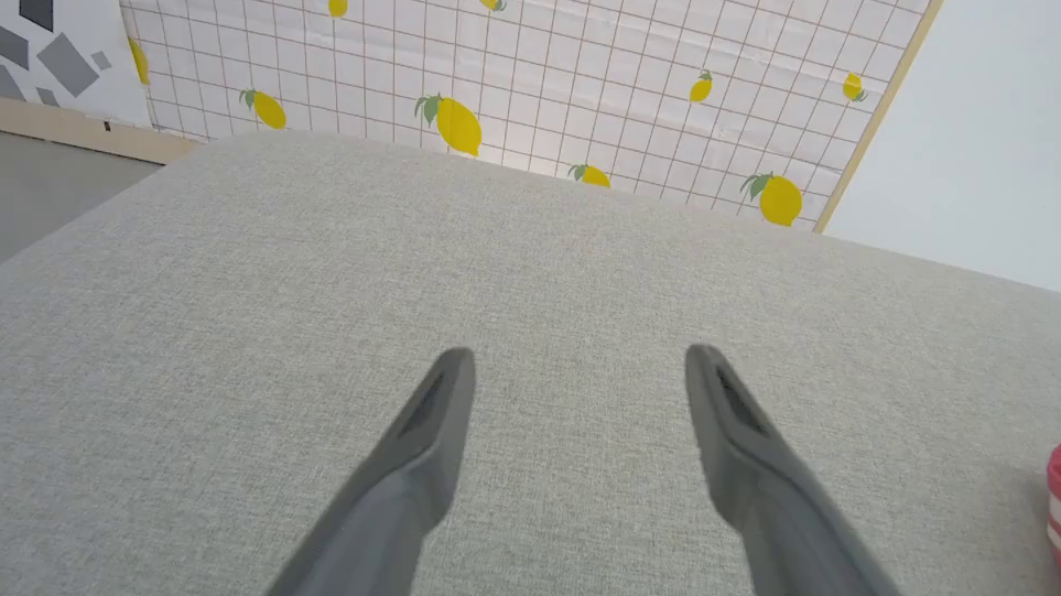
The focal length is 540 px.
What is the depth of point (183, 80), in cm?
89.7
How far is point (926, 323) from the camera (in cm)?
36.2
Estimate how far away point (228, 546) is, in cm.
17.6
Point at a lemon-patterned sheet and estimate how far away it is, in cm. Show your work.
Position in the image: (671, 73)
Endpoints: (148, 88), (886, 88)
Apparent size = 886 - 148 = 738 px
Real size ≈ 123.5 cm
Distance = focal length · real size / apparent size = 540 · 123.5 / 738 = 90.4 cm
